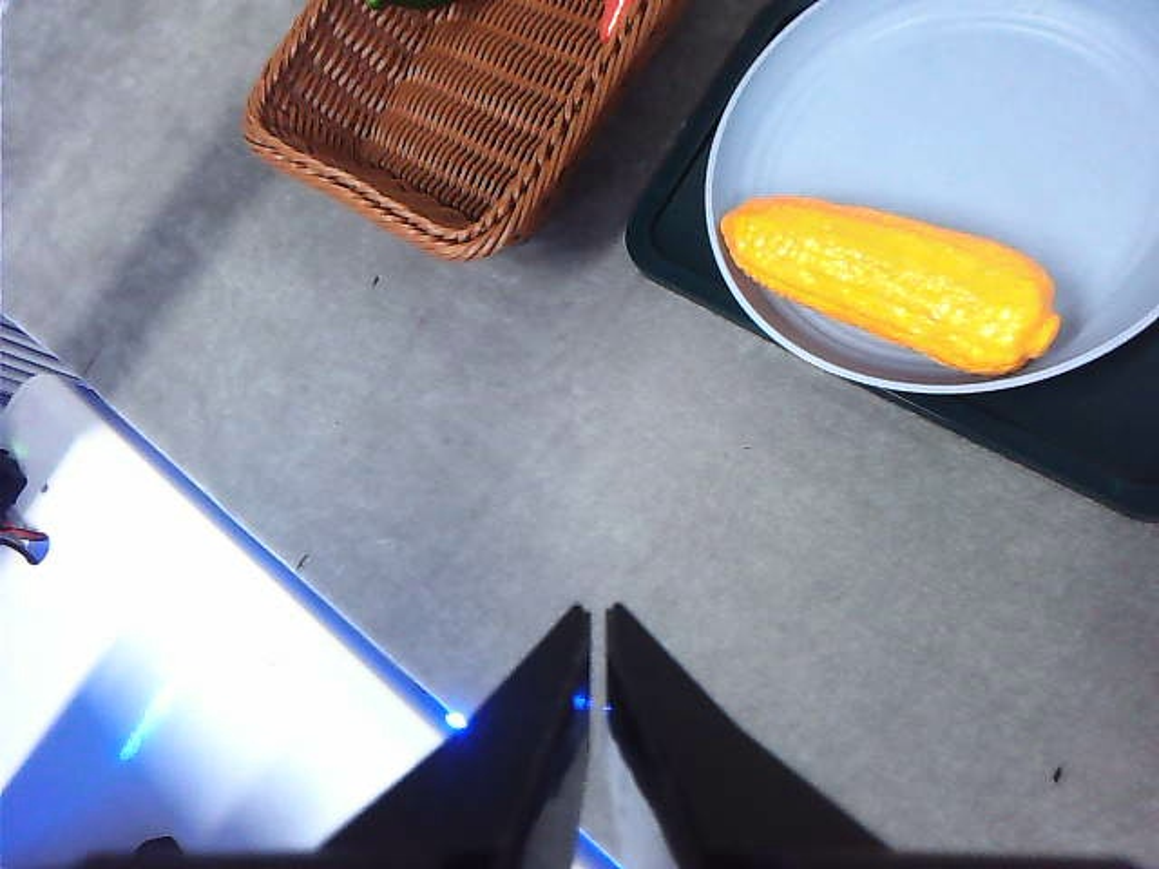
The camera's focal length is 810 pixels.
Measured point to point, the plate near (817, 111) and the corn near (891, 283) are 11.6 centimeters apart.
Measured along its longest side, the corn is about 13.7 centimeters.
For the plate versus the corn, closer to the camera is the corn.
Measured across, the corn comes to 4.6 centimeters.
